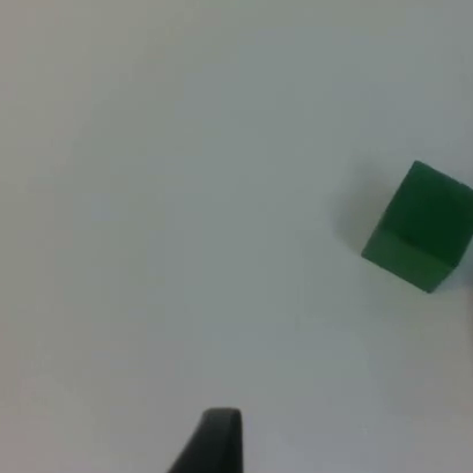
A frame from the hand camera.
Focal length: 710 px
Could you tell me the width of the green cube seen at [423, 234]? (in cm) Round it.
5
